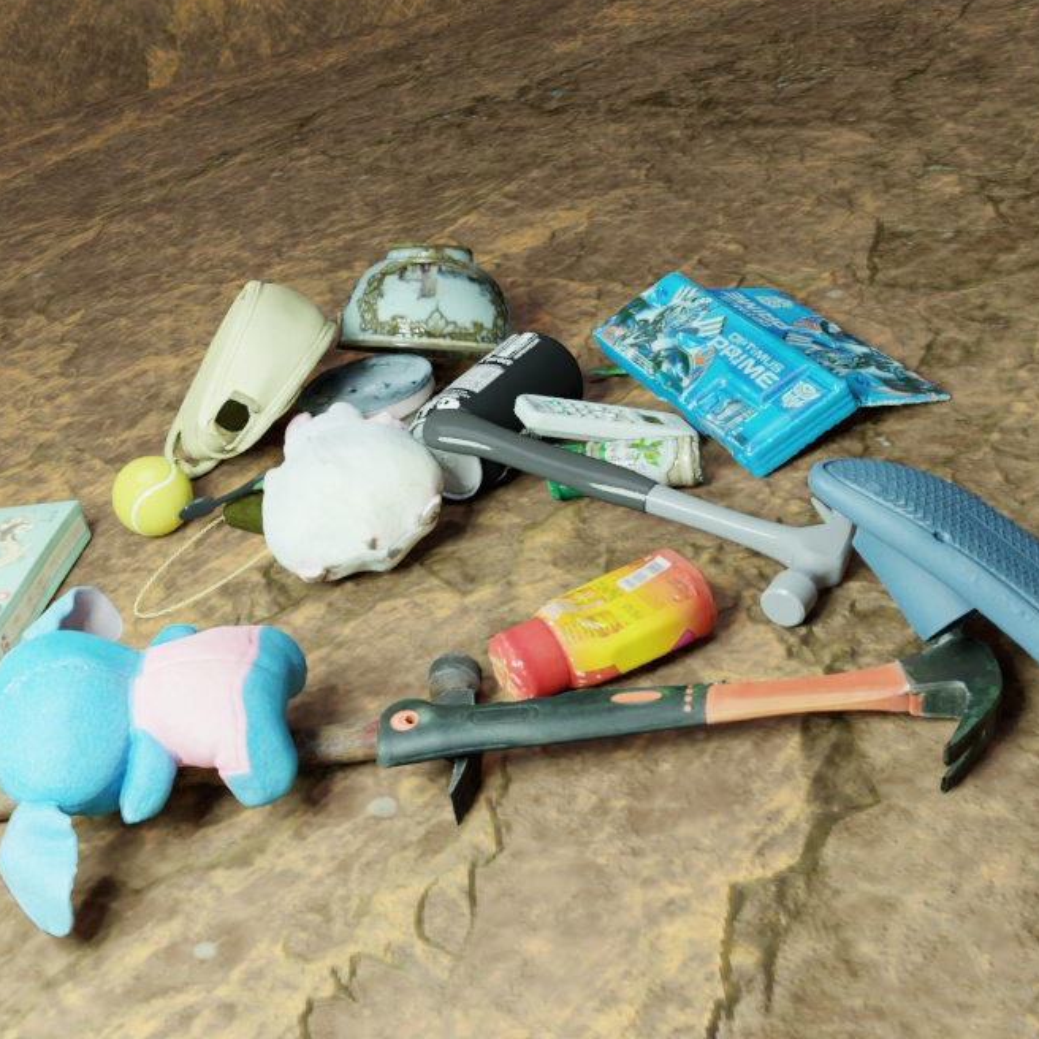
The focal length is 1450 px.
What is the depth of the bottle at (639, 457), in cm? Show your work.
Edge pixels: (547, 484), (703, 472)
Actual span ≈ 11.3 cm
Apparent span = √((703 − 547)² + (484 − 472)²) = 156 px
Distance from the camera = focal length × actual span / apparent span = 1450 × 11.3 / 156 = 105.0 cm
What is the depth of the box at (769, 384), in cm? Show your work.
Edge pixels: (595, 331), (946, 398)
Actual span ≈ 27.6 cm
Apparent span = √((946 − 595)² + (398 − 331)²) = 357 px
Distance from the camera = focal length × actual span / apparent span = 1450 × 27.6 / 357 = 112.1 cm
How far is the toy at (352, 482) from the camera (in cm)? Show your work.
Edge pixels: (262, 492), (442, 492)
Actual span ≈ 13.3 cm
Apparent span = 442 − 262 = 180 px
Distance from the camera = focal length × actual span / apparent span = 1450 × 13.3 / 180 = 107.1 cm
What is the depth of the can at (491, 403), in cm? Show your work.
Edge pixels: (438, 462), (571, 354)
Actual span ≈ 13.3 cm
Apparent span = √((571 − 438)² + (462 − 354)²) = 171 px
Distance from the camera = focal length × actual span / apparent span = 1450 × 13.3 / 171 = 112.8 cm
